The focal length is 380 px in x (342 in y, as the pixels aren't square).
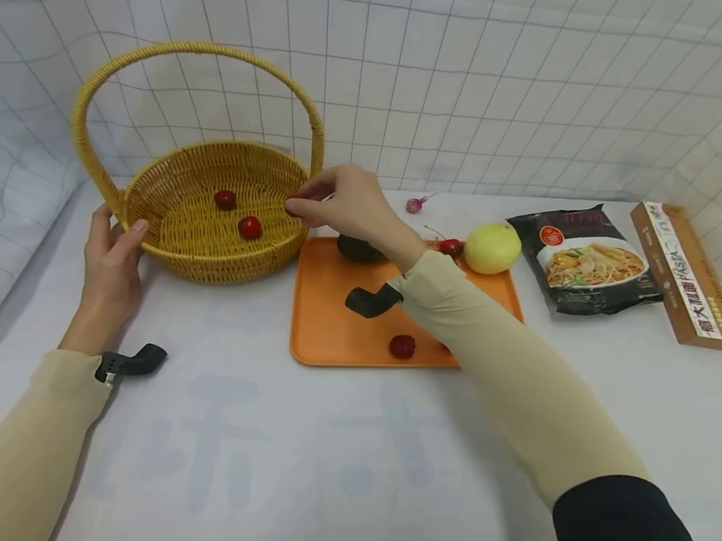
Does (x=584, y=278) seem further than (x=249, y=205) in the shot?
No

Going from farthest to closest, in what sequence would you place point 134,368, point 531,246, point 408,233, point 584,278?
point 531,246 → point 584,278 → point 134,368 → point 408,233

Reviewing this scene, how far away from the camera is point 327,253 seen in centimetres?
54.5

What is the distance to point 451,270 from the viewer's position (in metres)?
0.36

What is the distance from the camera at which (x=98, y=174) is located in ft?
1.37

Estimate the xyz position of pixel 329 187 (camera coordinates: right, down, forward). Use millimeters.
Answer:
(-37, -109, 448)

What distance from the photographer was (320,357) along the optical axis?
45.9cm

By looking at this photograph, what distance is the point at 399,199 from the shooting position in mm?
658

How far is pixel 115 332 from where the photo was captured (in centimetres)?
43.9

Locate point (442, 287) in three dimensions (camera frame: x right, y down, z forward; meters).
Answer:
(0.072, 0.017, 0.336)

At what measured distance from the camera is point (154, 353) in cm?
43.1

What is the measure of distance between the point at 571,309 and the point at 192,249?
531 mm

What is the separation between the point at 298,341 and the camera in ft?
1.53

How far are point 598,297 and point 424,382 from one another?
10.91 inches

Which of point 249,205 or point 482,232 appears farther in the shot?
point 249,205

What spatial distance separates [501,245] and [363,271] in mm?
191

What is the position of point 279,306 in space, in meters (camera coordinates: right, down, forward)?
(-0.108, 0.053, 0.504)

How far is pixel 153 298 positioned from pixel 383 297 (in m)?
0.31

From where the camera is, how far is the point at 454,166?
2.035ft

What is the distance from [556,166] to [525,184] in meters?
0.06

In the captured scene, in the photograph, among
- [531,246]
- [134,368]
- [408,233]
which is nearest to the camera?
[408,233]

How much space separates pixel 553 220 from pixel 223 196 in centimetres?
50.0

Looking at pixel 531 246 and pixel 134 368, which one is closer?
pixel 134 368
